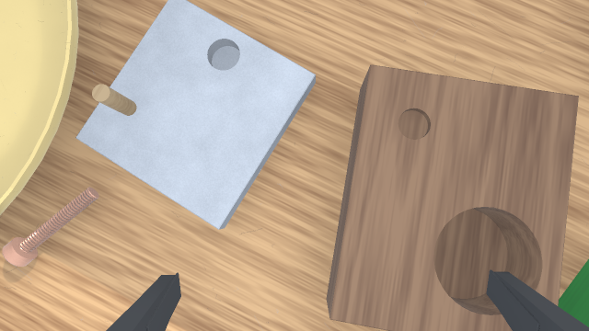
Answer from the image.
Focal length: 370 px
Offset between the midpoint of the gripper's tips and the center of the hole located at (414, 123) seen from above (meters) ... 0.075
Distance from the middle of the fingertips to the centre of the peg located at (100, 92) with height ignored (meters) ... 0.132
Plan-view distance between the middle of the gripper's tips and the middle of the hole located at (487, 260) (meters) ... 0.071
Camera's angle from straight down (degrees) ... 7
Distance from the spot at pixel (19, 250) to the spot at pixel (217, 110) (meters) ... 0.130
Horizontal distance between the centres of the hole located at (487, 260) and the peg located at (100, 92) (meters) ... 0.194
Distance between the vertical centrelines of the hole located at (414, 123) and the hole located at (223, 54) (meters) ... 0.106
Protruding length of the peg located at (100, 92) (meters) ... 0.027
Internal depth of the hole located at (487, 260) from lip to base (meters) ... 0.029
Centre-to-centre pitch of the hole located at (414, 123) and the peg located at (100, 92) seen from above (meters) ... 0.148
